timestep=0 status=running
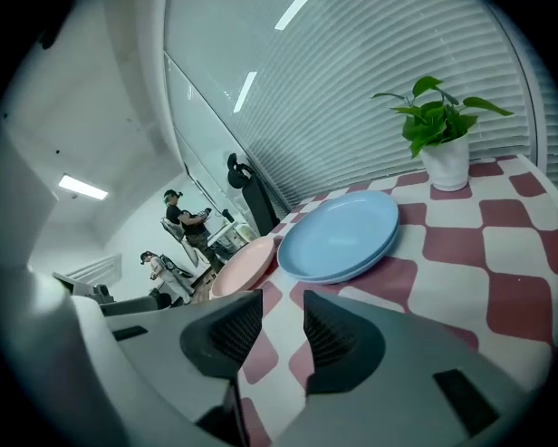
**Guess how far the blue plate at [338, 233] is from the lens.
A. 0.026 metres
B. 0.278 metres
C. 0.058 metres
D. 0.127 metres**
B

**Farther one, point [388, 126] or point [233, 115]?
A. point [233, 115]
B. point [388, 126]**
A

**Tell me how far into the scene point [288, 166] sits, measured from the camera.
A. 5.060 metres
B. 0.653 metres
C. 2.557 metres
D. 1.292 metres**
B

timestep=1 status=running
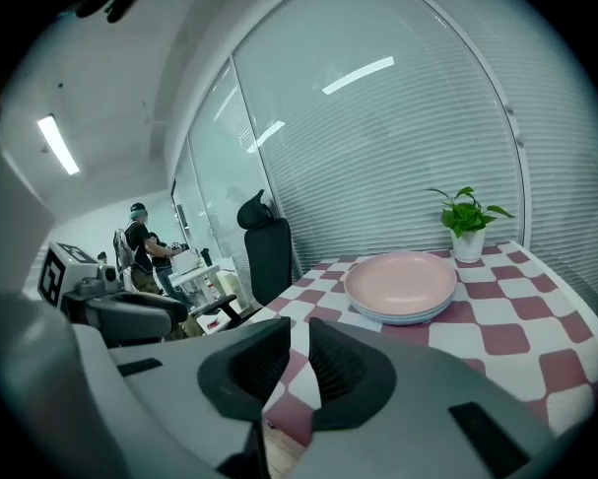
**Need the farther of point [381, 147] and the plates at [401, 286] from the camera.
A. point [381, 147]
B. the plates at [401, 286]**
A

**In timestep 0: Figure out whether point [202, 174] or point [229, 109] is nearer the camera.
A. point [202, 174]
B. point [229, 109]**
B

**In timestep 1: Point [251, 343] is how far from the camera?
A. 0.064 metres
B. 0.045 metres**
A

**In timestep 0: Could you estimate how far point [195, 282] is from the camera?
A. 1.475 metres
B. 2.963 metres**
B

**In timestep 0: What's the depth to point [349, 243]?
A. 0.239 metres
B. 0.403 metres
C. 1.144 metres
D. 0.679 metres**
A

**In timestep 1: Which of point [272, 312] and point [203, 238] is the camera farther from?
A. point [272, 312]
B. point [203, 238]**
B

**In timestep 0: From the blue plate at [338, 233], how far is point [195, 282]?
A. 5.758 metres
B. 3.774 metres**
B

